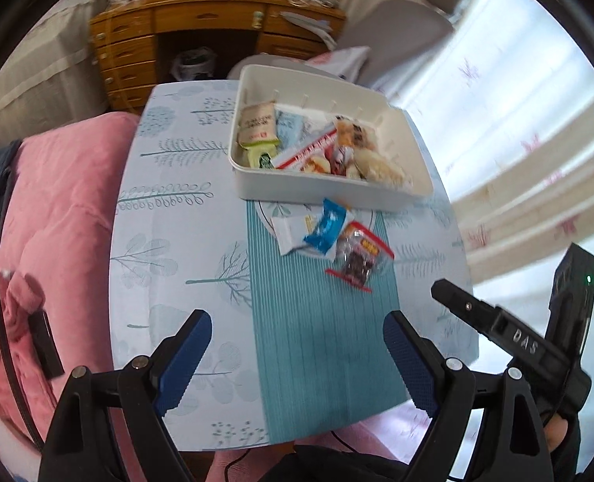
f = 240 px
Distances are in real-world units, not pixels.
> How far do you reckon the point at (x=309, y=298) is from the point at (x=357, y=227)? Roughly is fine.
Looks like 0.13 m.
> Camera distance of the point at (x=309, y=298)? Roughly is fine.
Close to 0.32 m.
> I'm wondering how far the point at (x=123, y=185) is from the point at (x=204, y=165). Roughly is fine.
It's about 0.14 m.
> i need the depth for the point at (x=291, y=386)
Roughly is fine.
0.28 m from the camera.
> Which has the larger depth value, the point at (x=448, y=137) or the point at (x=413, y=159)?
My answer is the point at (x=448, y=137).
